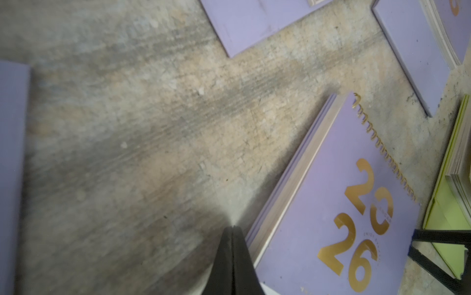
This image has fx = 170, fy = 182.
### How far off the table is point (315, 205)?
approximately 1.6 cm

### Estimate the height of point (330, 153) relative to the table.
approximately 1.6 cm

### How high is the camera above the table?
approximately 9.1 cm

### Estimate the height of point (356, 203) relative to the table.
approximately 1.6 cm

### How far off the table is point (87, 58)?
approximately 0.0 cm

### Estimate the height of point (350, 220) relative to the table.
approximately 1.6 cm

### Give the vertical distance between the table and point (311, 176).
approximately 1.6 cm

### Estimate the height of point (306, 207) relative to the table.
approximately 1.6 cm

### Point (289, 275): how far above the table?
approximately 1.6 cm

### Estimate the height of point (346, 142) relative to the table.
approximately 1.5 cm

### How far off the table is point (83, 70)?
approximately 0.0 cm

